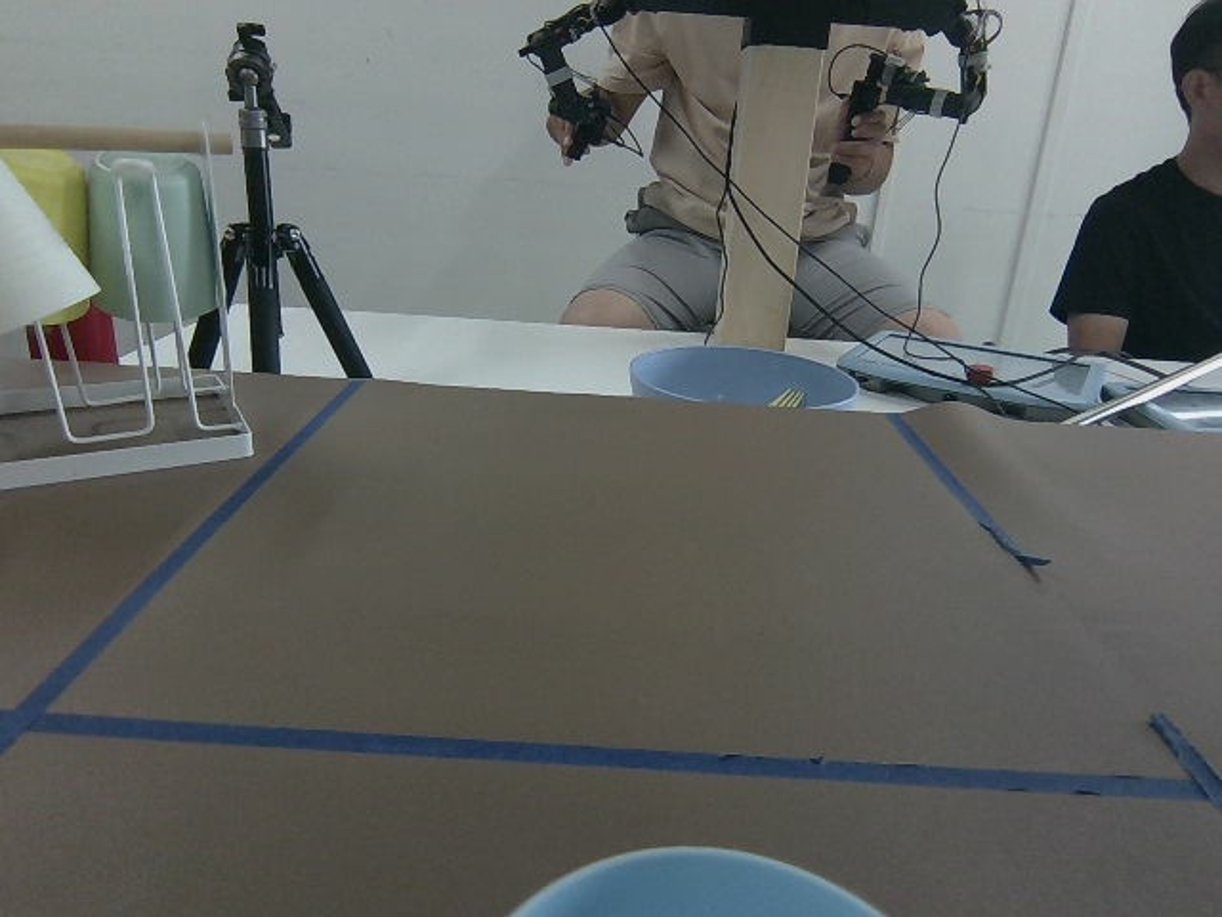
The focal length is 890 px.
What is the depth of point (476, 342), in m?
1.207
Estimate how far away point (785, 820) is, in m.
0.275
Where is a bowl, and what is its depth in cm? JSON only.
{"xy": [684, 373], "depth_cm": 83.0}
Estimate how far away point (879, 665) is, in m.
0.356
